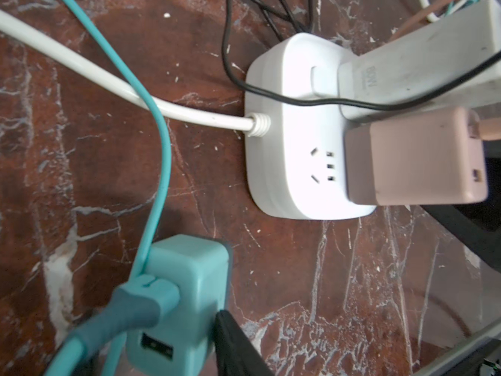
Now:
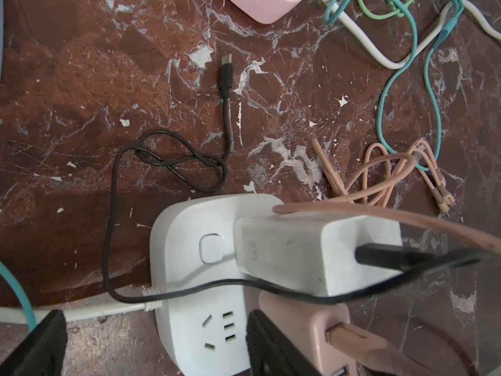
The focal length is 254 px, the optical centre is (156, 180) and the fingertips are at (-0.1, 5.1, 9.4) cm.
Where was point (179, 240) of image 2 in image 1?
[293, 62]
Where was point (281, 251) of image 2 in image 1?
[420, 52]
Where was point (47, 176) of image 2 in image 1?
out of view
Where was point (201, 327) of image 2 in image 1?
[310, 155]
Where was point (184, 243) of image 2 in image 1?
[298, 66]
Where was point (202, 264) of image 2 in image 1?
[313, 92]
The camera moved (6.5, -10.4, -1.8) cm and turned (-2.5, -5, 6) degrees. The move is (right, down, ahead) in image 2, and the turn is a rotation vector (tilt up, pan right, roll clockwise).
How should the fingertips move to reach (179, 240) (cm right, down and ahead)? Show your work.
Match in image 1: (293, 62)
Lens distortion: small
Corrected for the turn = (293, 62) rotated by (2.5, 5, -6) degrees = (312, 26)
Disparity in y = 26 − 240 = -214 px
Pixels from centre = 26 − 180 = -154 px
Depth = (focal length × move down − pixels from centre × move ahead) ÷ disparity = (254 × (-10.4) − (-154) × (-1.8)) ÷ (-214) = (-2641.6 − 277.2) ÷ (-214) = -2918.8 ÷ (-214) = 13.6 cm
Right of the camera ≈ 1.2 cm
Down from the camera ≈ 3.0 cm
Offset = (right, down, depth) − fingertips = (1.2, 3.0, 13.6) − (-0.1, 5.1, 9.4) = (1.3, -2.1, 4.2) cm
Between the fingers? no
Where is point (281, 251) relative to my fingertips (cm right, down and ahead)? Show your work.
Match in image 1: (420, 52)
Lens distortion: small
Corrected for the turn = (420, 52) rotated by (2.5, 5, -6) degrees = (461, -9)
Disparity in y = -9 − 251 = -260 px
Pixels from centre = -9 − 180 = -189 px
Depth = (focal length × move down − pixels from centre × move ahead) ÷ disparity = (254 × (-10.4) − (-189) × (-1.8)) ÷ (-260) = (-2641.6 − 340.2) ÷ (-260) = -2981.8 ÷ (-260) = 11.5 cm
Right of the camera ≈ 5.7 cm
Down from the camera ≈ 3.0 cm
Offset = (right, down, depth) − fingertips = (5.7, 3.0, 11.5) − (-0.1, 5.1, 9.4) = (5.8, -2.1, 2.1) cm
Between the fingers? no
